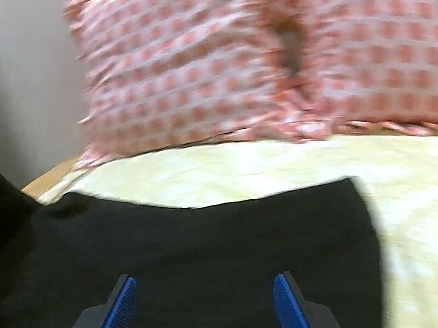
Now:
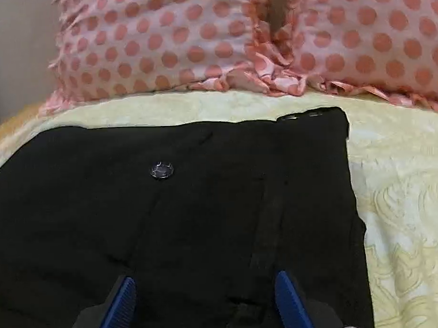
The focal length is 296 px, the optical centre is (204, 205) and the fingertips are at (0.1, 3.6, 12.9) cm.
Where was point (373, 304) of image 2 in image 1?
[395, 325]
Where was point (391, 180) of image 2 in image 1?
[409, 213]
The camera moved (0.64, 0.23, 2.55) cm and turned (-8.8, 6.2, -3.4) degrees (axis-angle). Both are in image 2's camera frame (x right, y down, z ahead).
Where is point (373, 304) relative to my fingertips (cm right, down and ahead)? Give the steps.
Same point in image 1: (395, 325)
Lens distortion: too large to triangulate
Depth by eye ≈ 11.7 cm
Right of the camera ≈ 8.0 cm
Down from the camera ≈ 4.7 cm
Offset = (right, down, depth) - fingertips = (8.0, 4.7, 11.7) - (0.1, 3.6, 12.9) = (7.9, 1.1, -1.2) cm
Between the fingers? no
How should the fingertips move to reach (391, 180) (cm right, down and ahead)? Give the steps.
Same point in image 1: (409, 213)
Lens distortion: too large to triangulate
Depth by eye ≈ 18.6 cm
Right of the camera ≈ 13.7 cm
Down from the camera ≈ -1.8 cm
Offset = (right, down, depth) - fingertips = (13.7, -1.8, 18.6) - (0.1, 3.6, 12.9) = (13.6, -5.4, 5.7) cm
Between the fingers? no
